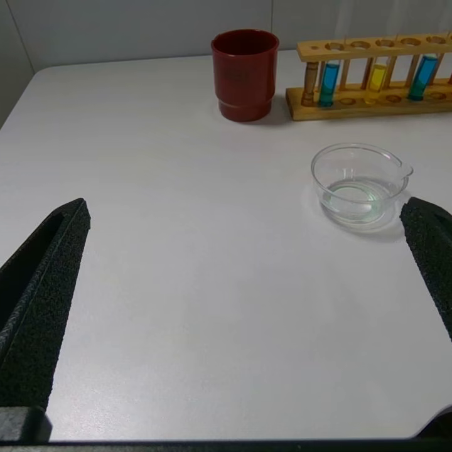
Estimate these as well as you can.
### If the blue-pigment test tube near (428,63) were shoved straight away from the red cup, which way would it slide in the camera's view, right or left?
Right.

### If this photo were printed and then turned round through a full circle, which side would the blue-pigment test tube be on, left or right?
Right.

